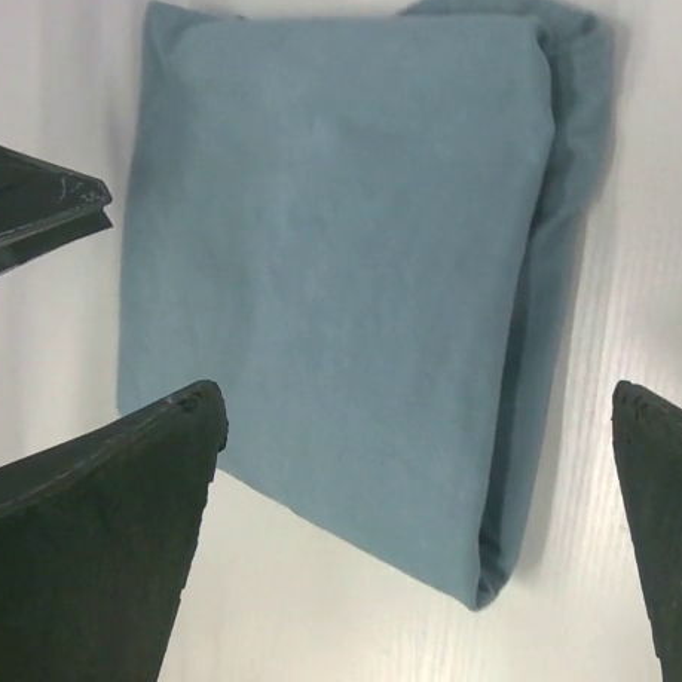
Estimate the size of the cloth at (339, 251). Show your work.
Physical size ≈ 23.6 cm
Opposite edges: (286, 504), (390, 16)
Size in pixels = √((390 - 286)² + (504 - 16)²) = 499 px
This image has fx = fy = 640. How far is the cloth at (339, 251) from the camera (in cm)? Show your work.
Depth = focal length · physical size / size in pixels = 640 · 23.6 / 499 = 30.3 cm
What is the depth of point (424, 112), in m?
0.27
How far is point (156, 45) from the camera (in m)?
0.37
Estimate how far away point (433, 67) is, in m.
0.26
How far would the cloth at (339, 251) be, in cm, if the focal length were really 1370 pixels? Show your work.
Depth = focal length · physical size / size in pixels = 1370 · 23.6 / 499 = 64.8 cm
